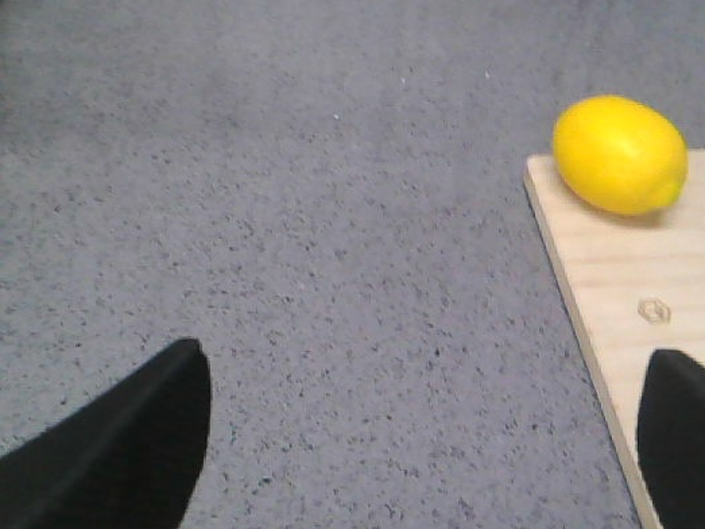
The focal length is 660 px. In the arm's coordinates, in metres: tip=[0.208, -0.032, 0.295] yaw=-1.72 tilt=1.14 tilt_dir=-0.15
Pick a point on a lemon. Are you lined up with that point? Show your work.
Lemon: pixel (622, 154)
Going straight down, the gripper lands: below the picture
Offset right in the picture ≈ 0.112 m
Offset up in the picture ≈ 0.228 m
Picture right, in the arm's axes = (cos(yaw), sin(yaw)) = (cos(-1.72), sin(-1.72)) = (-0.149, -0.989)
Picture up, in the arm's axes = (-sin(yaw), cos(yaw)) = (0.989, -0.149)
Move = offset right × picture right + offset up × picture up = 0.112 × (-0.149, -0.989) + 0.228 × (0.989, -0.149) = (0.209, -0.145) m
Goal = tip + move = (0.208, -0.032) + (0.209, -0.145) = (0.417, -0.177) m
Distance to move = √(0.209² + (-0.145)²) = 0.254 m
Lined up (within 0.02 m)? 0.254 ≥ 0.02, so no
